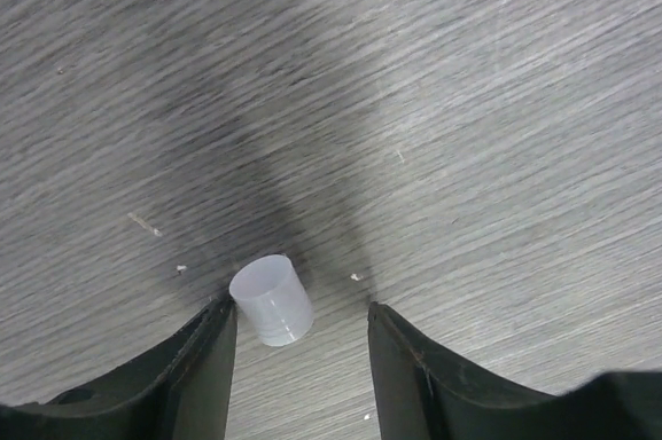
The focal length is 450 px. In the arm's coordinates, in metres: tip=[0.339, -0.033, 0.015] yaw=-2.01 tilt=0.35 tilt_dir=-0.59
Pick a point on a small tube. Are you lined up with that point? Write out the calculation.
Small tube: at (269, 292)
Going straight down, the gripper lands at: (301, 310)
Gap right in the picture ≈ -0.010 m
Gap up in the picture ≈ 0.016 m
Picture right, in the arm's axes = (cos(yaw), sin(yaw)) = (cos(-2.01), sin(-2.01)) = (-0.425, -0.905)
Picture up, in the arm's axes = (-sin(yaw), cos(yaw)) = (0.905, -0.425)
Move = gap right × picture right + gap up × picture up = -0.010 × (-0.425, -0.905) + 0.016 × (0.905, -0.425) = (0.019, 0.002) m
New position = tip + move = (0.339, -0.033) + (0.019, 0.002) = (0.358, -0.031) m
Length of the move = √(0.019² + 0.002²) = 0.019 m
Lined up (within 0.02 m)? 0.019 < 0.02, so yes
